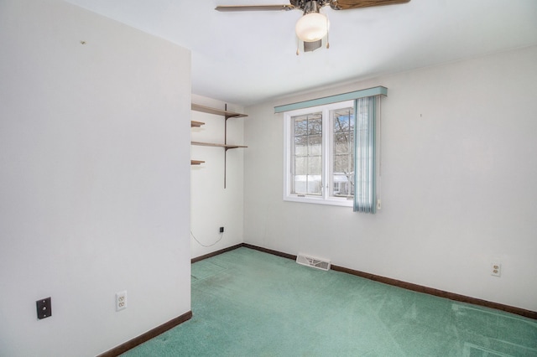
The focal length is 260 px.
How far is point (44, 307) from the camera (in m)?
1.539
